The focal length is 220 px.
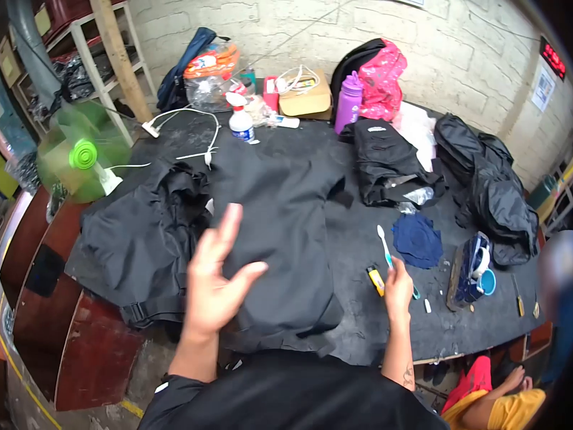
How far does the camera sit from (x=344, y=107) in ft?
2.25

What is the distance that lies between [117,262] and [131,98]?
3.137ft

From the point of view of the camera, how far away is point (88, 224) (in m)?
0.29

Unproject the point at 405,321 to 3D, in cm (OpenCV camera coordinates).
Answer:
(24.2, 20.9, 35.7)

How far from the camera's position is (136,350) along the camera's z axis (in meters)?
0.89

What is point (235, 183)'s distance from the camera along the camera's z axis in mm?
245

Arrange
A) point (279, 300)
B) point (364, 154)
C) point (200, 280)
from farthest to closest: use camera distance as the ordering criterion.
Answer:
1. point (364, 154)
2. point (279, 300)
3. point (200, 280)

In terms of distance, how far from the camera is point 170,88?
0.74 m

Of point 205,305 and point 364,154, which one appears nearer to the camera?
point 205,305

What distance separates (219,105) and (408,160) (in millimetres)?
764

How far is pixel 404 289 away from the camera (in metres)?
0.39

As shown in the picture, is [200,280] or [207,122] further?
[207,122]

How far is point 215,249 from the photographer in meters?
0.22

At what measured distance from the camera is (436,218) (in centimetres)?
59.4

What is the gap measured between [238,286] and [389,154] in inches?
22.03

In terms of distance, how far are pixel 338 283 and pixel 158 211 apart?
41.9 cm

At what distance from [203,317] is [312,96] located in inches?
31.88

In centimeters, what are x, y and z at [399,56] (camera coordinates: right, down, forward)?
(41.7, -54.8, 54.9)

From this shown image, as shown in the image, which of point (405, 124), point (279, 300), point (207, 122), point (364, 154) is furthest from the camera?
point (207, 122)

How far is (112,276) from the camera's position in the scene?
298 millimetres

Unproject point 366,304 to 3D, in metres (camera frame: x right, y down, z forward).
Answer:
(0.196, 0.212, 0.476)

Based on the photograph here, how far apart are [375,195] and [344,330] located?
1.229ft
